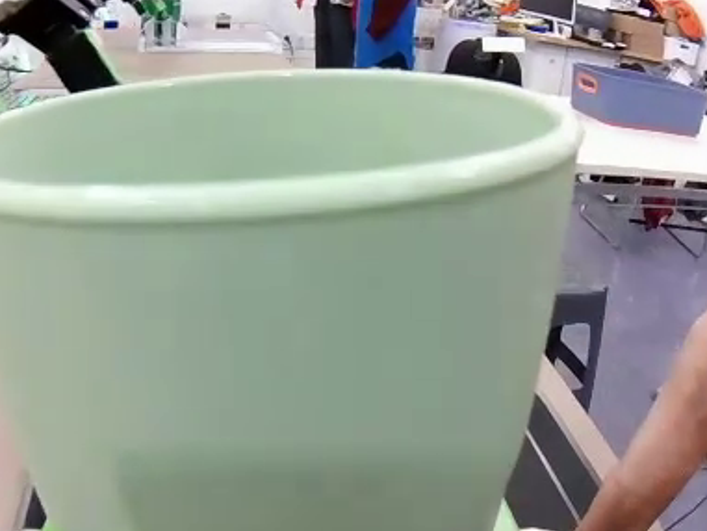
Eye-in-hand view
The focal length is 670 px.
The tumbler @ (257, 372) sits 5.9 centimetres from the camera.
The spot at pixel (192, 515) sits 6.7 centimetres from the camera.
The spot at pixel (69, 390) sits 6.2 centimetres from the camera.
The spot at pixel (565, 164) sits 6.8 centimetres from the camera.
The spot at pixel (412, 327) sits 6.1 centimetres from the camera.
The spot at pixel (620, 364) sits 207.9 centimetres from the camera.
